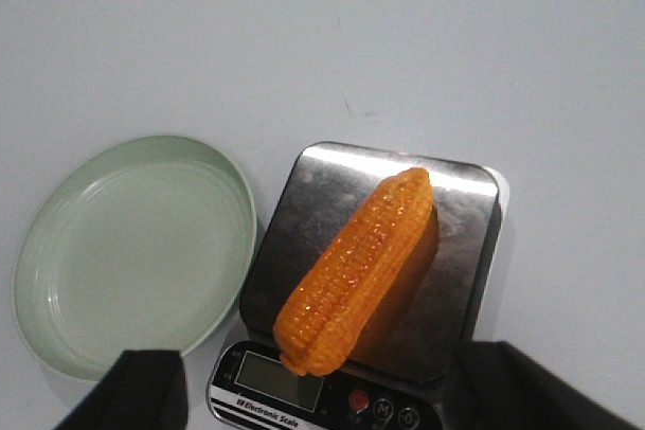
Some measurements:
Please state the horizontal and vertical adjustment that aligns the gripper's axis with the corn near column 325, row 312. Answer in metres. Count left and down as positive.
(-0.008, 0.058)
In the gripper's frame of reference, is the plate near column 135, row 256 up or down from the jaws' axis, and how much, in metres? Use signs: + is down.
0.081
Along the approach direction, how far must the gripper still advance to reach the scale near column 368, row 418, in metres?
0.144
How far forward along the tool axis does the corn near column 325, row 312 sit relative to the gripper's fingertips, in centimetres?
14.2
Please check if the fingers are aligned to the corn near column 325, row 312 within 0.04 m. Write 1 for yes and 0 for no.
0
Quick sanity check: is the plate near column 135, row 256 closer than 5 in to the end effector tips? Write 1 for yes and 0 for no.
0
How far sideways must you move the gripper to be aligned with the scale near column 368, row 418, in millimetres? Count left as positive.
-33
